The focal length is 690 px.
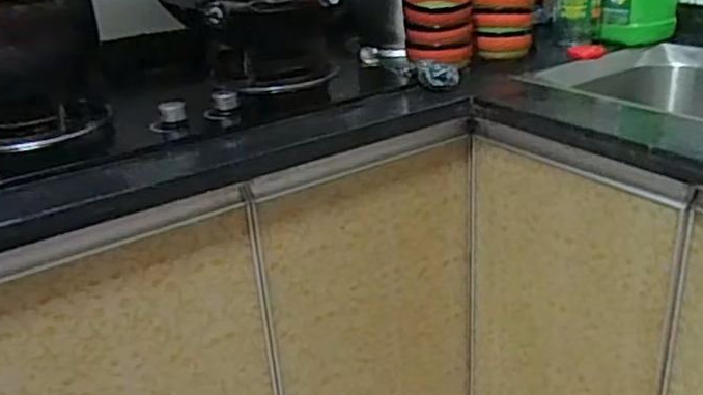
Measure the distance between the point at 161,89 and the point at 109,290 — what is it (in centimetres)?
38.1

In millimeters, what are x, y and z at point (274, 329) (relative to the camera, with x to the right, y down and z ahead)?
(-113, 196, 1024)

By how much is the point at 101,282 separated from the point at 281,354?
1.009 ft

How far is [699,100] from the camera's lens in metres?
1.238

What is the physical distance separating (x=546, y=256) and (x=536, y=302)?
9.7 cm

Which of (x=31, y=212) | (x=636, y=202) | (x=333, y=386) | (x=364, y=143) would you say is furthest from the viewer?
(x=333, y=386)

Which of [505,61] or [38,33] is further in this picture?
[505,61]

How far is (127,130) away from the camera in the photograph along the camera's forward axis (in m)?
1.088

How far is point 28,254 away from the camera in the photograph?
2.585ft

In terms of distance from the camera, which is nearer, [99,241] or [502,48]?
[99,241]

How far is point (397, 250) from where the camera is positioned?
1.120 meters

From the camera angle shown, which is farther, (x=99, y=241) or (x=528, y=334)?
(x=528, y=334)

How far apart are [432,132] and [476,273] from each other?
0.946 feet

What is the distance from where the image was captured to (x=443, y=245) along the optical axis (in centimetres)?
118.4

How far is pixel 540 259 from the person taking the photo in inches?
41.92

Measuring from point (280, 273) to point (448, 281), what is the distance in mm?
353

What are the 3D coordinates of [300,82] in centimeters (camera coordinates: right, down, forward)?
(-8.6, -19.5, 118.3)

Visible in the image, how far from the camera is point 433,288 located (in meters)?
1.202

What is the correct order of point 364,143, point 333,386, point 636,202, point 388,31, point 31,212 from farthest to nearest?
1. point 388,31
2. point 333,386
3. point 364,143
4. point 636,202
5. point 31,212

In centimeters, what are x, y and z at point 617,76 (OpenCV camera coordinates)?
(47.4, -21.5, 121.4)

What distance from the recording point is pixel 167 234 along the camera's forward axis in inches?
35.06

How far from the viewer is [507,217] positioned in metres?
1.112

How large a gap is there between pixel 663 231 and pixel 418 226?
1.288ft
